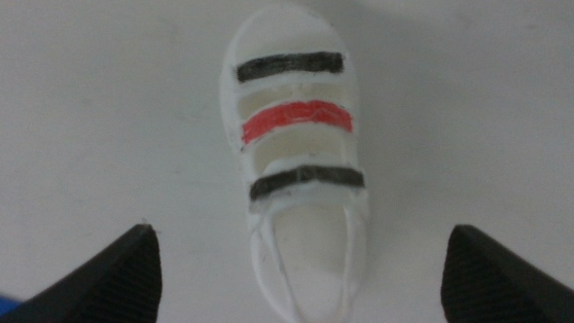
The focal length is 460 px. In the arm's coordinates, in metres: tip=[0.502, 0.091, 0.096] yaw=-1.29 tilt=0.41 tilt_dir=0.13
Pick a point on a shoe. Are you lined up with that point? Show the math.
Shoe: pixel (297, 170)
Going straight down, the gripper lands at: (281, 230)
Gap right in the image ≈ 0.006 m
Gap up in the image ≈ 0.024 m
Image right, in the arm's axes = (cos(yaw), sin(yaw)) = (cos(-1.29), sin(-1.29)) = (0.277, -0.961)
Image up, in the arm's axes = (-sin(yaw), cos(yaw)) = (0.961, 0.277)
Move = gap right × image right + gap up × image up = 0.006 × (0.277, -0.961) + 0.024 × (0.961, 0.277) = (0.025, 0.001) m
New position = tip + move = (0.502, 0.091) + (0.025, 0.001) = (0.527, 0.092) m
Distance to move = √(0.025² + 0.001²) = 0.025 m
Lined up (within 0.02 m)? 0.025 ≥ 0.02, so no
